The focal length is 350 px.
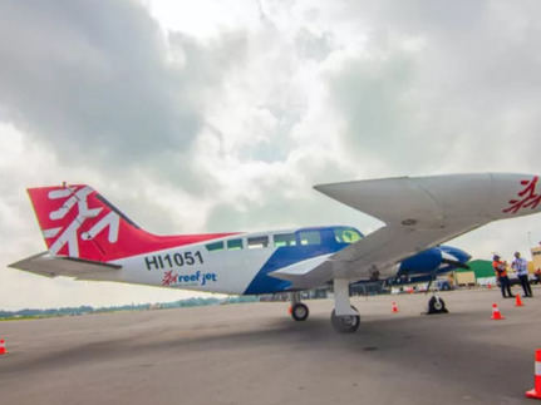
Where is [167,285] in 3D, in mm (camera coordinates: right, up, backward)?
(-2893, -2394, -10487)

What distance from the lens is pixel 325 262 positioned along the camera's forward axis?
814 cm

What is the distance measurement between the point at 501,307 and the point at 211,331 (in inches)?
401

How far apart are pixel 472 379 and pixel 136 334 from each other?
12.9 metres

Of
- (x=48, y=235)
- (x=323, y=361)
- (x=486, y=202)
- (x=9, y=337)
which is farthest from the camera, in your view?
(x=9, y=337)

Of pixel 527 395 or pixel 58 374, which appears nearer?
pixel 527 395

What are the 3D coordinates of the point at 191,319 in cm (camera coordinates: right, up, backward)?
(-470, -714, -2209)

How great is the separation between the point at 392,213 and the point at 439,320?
23.7ft

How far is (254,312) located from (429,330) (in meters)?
16.3

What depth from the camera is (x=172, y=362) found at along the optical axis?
22.0 ft

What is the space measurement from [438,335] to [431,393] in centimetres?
424

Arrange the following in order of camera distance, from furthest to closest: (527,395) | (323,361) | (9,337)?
(9,337) → (323,361) → (527,395)

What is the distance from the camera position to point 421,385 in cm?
384

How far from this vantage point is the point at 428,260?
32.8 ft

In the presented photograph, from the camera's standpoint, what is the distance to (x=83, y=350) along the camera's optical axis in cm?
1006

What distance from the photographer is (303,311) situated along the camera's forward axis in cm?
1326

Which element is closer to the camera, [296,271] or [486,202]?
[486,202]

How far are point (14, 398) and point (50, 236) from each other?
6746 mm

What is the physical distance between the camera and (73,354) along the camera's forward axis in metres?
9.41

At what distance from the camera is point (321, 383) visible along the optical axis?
171 inches

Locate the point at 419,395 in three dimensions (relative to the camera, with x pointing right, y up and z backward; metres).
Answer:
(1.56, -2.01, -3.51)

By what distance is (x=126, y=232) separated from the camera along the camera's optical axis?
442 inches

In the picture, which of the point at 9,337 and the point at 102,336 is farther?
the point at 9,337
